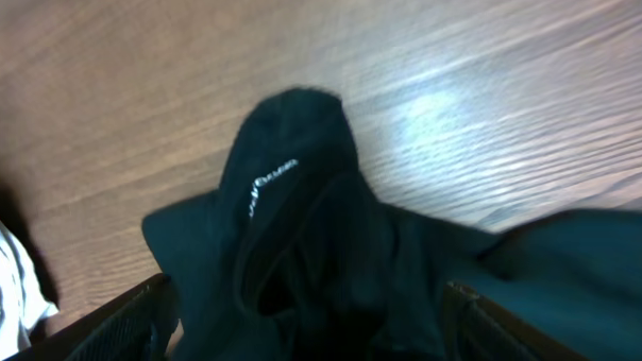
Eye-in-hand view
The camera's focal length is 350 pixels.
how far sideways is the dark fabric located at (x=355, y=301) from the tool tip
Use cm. From here, 3.0 cm to the right.
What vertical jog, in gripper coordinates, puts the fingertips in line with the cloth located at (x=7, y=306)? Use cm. Move the gripper 13.8 cm down.
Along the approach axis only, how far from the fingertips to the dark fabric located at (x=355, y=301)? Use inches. Something like 3.4 in.
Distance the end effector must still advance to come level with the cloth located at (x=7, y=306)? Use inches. 4.7 in in the pointing direction.
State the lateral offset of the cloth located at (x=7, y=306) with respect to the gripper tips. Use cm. It's 23.1 cm to the left.
